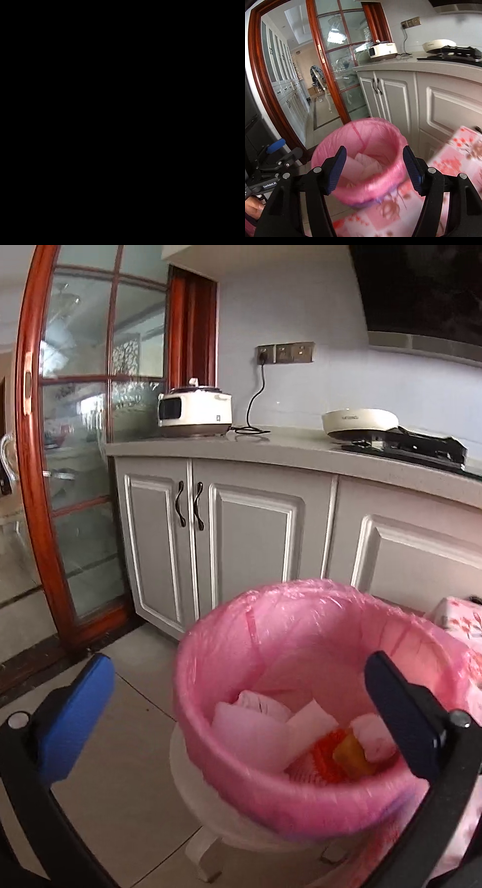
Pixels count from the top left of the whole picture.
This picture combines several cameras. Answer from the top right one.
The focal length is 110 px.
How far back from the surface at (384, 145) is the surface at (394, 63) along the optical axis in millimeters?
approx. 148 mm
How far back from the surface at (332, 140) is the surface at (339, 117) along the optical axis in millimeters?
approx. 1713 mm
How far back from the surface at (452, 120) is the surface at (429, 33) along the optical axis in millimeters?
approx. 298 mm
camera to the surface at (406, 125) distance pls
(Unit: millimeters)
approx. 695 mm
